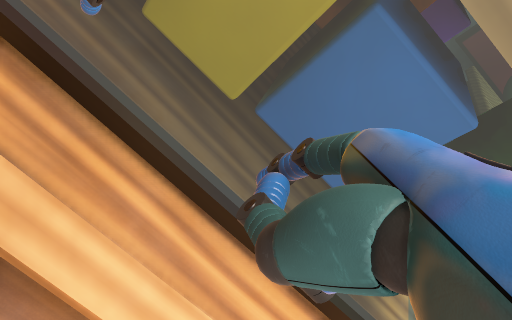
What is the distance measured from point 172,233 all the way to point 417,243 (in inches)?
14.36

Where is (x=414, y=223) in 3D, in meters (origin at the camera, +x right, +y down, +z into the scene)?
(0.034, 0.014, 0.074)

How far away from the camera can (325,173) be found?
163 mm

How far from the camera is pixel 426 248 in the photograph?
67 millimetres

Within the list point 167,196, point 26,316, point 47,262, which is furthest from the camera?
point 167,196

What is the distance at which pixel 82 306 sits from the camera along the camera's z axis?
301 mm

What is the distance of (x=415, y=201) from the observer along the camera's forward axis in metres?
0.078

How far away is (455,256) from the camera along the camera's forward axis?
0.200 ft

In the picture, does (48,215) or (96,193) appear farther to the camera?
(96,193)

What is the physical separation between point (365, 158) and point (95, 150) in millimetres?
354

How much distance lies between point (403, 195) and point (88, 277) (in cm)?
31.1

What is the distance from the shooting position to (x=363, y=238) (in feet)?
0.269

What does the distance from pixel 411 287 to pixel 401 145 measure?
0.045m

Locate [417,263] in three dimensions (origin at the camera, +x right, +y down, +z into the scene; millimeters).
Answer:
(32, 21, 69)

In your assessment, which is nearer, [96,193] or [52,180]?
[52,180]

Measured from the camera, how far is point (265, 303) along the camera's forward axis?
44.1cm

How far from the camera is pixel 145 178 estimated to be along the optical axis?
1.362ft

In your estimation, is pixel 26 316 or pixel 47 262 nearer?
pixel 47 262

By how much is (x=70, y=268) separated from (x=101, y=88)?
0.636 ft

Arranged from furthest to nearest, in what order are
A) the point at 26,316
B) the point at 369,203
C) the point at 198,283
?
1. the point at 198,283
2. the point at 26,316
3. the point at 369,203

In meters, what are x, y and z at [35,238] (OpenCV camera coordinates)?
(-0.192, 0.068, 0.300)

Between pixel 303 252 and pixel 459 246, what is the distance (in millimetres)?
43

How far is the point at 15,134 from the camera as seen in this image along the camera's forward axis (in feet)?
1.130
